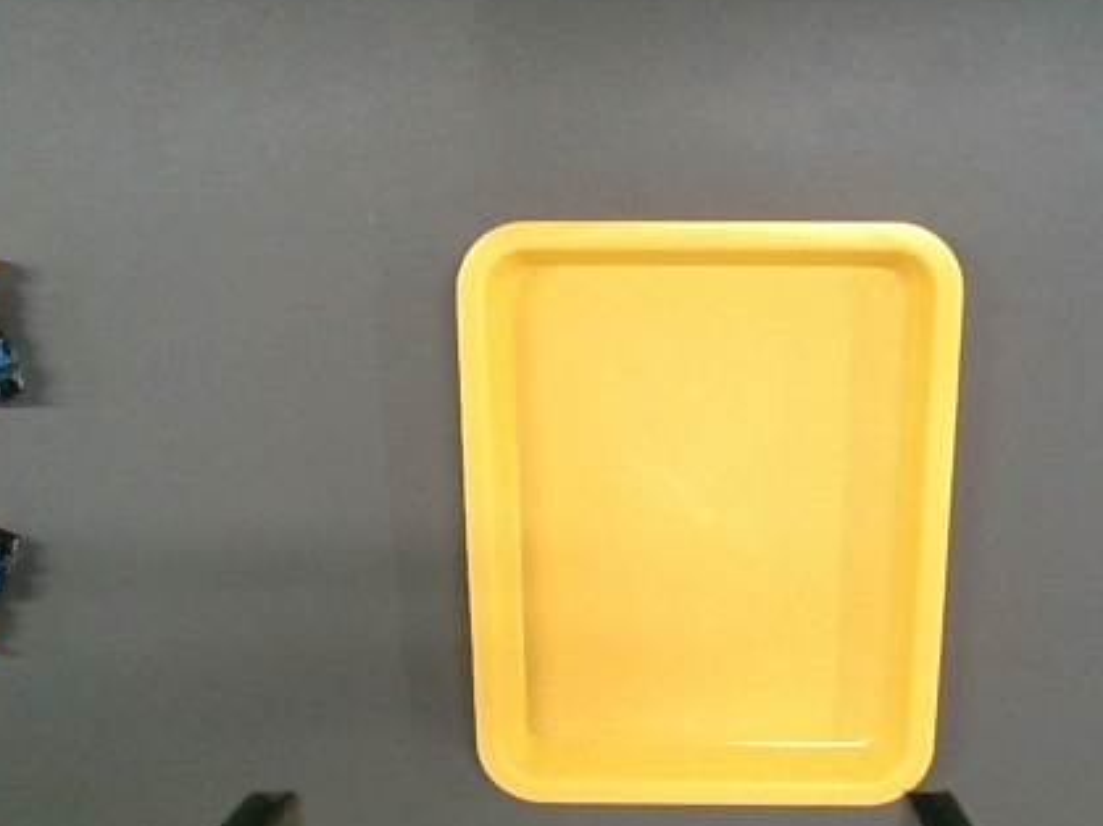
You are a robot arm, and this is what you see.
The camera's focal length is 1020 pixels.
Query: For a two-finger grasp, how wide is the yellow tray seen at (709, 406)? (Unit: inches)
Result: 10.4 in
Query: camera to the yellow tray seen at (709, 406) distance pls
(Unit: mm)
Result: 572 mm
